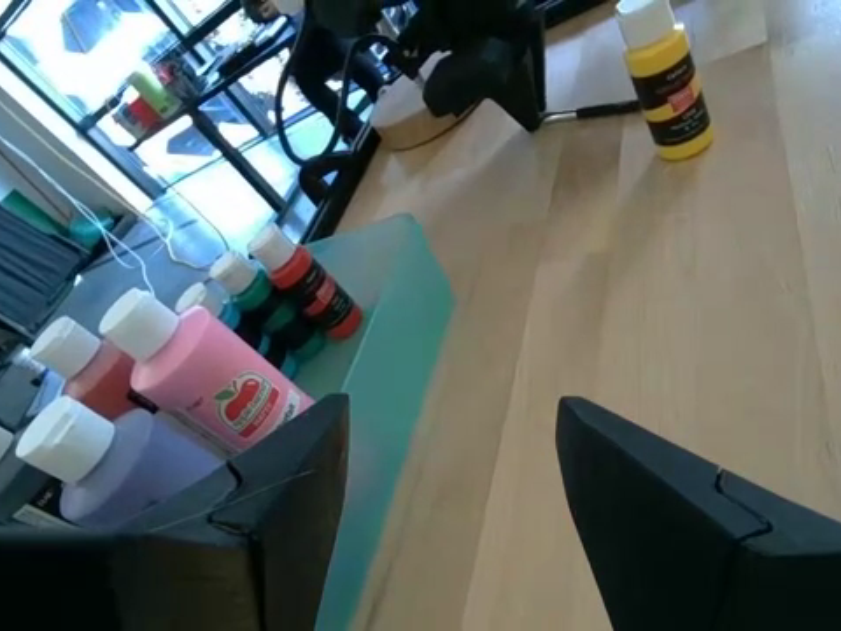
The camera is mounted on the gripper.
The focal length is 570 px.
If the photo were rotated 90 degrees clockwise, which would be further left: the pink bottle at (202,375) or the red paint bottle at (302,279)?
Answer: the pink bottle
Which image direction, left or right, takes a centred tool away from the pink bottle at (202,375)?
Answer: right
